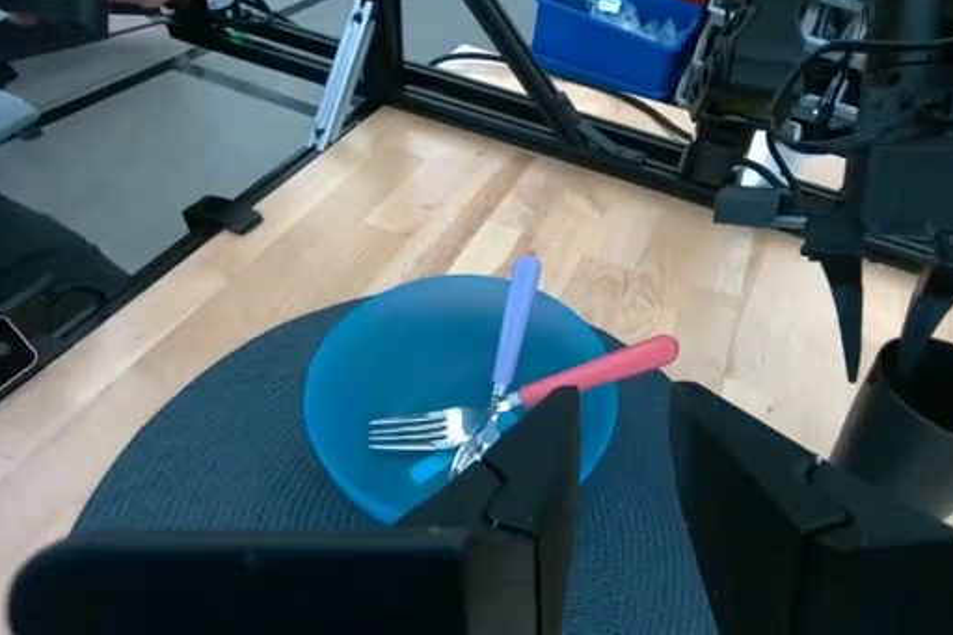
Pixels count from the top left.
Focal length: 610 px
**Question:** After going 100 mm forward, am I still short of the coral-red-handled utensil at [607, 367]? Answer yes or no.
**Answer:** Yes.

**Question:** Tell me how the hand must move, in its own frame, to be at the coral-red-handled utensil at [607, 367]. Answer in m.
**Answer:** 0.014 m right / 0.101 m down / 0.217 m forward.

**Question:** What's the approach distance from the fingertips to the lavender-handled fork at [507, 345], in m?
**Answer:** 0.245 m.

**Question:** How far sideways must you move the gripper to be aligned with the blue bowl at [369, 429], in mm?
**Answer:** 131 mm left.

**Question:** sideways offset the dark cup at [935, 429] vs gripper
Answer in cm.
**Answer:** 16.5 cm right.

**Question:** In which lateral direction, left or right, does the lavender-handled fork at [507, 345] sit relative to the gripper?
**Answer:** Left.

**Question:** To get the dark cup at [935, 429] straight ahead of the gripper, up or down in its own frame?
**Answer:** Down.

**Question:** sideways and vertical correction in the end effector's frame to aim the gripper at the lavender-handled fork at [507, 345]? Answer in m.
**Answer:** 0.046 m left / 0.100 m down.

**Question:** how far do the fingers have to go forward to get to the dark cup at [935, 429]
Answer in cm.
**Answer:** 14.9 cm.

